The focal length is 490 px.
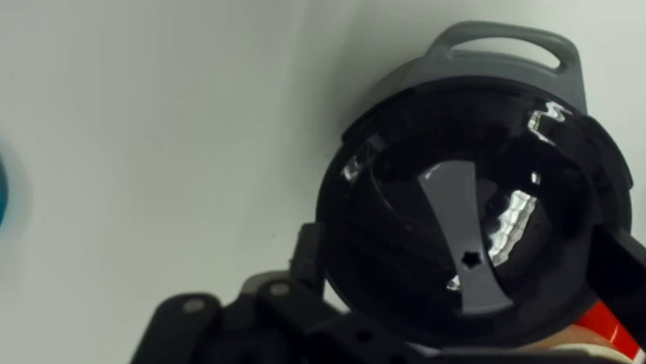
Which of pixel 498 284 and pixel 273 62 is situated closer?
pixel 498 284

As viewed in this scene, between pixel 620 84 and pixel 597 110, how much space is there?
16 mm

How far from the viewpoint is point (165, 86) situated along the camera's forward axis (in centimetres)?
26.6

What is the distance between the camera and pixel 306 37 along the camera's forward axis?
0.25 m

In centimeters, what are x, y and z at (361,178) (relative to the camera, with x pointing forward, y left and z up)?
(17.2, -1.4, 0.1)

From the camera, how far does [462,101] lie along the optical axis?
0.15 m

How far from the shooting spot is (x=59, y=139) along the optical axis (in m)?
0.29

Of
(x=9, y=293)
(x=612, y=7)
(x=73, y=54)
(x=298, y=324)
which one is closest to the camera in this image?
(x=298, y=324)

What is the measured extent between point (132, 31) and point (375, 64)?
12.5cm

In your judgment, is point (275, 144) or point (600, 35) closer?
point (600, 35)

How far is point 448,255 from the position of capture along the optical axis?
179 millimetres

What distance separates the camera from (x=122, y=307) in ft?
1.10

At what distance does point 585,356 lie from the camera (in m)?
0.09

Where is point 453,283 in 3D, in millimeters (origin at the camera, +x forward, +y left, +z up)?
(184, -50, -39)

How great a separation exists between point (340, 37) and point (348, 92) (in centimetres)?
2.8

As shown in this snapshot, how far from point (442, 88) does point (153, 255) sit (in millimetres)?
227

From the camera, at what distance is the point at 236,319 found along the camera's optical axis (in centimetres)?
11.5

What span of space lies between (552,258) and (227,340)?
0.406ft

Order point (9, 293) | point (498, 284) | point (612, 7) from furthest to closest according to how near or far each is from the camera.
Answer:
point (9, 293), point (612, 7), point (498, 284)

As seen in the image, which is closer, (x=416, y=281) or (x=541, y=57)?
(x=416, y=281)

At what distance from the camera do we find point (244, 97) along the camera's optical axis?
26.3 cm

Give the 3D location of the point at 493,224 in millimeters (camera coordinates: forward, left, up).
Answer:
(170, -60, -15)

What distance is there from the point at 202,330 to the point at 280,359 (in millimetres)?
23
